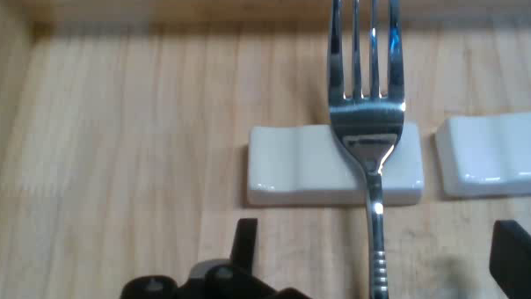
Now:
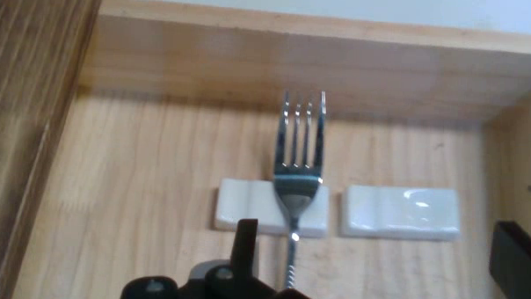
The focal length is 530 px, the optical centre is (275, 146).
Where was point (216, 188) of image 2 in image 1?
[245, 146]
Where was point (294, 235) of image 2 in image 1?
[374, 203]
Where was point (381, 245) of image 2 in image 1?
[513, 207]
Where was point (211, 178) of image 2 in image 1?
[235, 133]
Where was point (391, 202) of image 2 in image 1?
[521, 137]
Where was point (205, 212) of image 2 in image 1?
[231, 183]
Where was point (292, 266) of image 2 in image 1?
[379, 251]
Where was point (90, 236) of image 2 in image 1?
[64, 233]
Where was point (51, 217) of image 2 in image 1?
[5, 211]
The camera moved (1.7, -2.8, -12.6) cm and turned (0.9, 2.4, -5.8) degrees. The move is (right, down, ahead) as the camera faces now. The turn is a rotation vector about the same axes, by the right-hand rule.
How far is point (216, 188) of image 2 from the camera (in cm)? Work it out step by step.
Same point in image 1: (245, 146)
Lens distortion: small
Without the rotation = (245, 146) rotated by (-0.9, -2.4, 5.8) degrees = (222, 150)
Disparity in y = 150 - 188 = -38 px
Pixels from centre = 150 - 146 = 4 px
Depth = (focal length * move down - pixels from centre * move ahead) / disparity = (530 * (-2.8) - 4 * (-12.6)) / (-38) = (-1484 - (-50.4)) / (-38) = -1433.6 / (-38) = 37.7 cm
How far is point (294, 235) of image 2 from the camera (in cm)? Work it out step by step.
Same point in image 1: (374, 203)
Lens distortion: small
Without the rotation = (374, 203) rotated by (-0.9, -2.4, 5.8) degrees = (345, 220)
Disparity in x = 345 - 294 = 51 px
Pixels from centre = 345 - 275 = 70 px
Depth = (focal length * move right - pixels from centre * move ahead) / disparity = (530 * 1.7 - 70 * (-12.6)) / 51 = (901 - (-882)) / 51 = 1783 / 51 = 35.0 cm
